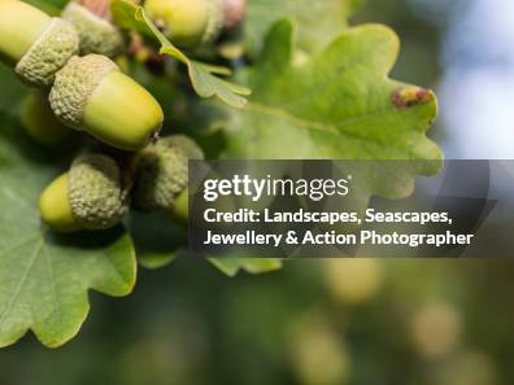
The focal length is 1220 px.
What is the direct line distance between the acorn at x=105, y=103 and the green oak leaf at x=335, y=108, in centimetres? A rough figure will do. around 7 cm
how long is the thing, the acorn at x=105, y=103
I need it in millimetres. around 26 mm
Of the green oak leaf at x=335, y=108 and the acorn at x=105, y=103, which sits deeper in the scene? the green oak leaf
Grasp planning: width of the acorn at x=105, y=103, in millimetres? around 16 mm
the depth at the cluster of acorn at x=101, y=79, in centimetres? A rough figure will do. around 27 cm
